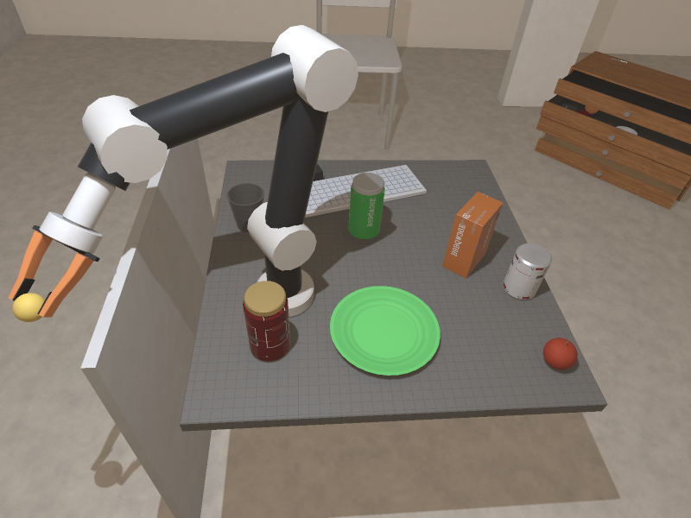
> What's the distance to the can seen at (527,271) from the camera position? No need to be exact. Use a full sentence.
The camera is separated from the can seen at (527,271) by 1.0 metres.
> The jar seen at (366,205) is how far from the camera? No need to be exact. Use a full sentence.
The jar seen at (366,205) appears at a camera distance of 1.1 metres.
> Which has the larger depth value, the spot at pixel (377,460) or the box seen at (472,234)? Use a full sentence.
In this photo, of the spot at pixel (377,460) and the box seen at (472,234), the more distant one is the spot at pixel (377,460).
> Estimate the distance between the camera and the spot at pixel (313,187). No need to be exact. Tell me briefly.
The depth of the spot at pixel (313,187) is 1.3 metres.
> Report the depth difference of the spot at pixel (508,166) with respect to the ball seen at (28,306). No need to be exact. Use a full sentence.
The camera's distance to the spot at pixel (508,166) is greater than its distance to the ball seen at (28,306) by 1.9 metres.
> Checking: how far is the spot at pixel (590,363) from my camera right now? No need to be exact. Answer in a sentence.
The distance between the camera and the spot at pixel (590,363) comes out to 1.7 metres.
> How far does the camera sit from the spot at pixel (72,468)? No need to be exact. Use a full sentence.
The z-distance from the camera to the spot at pixel (72,468) is 1.4 metres.
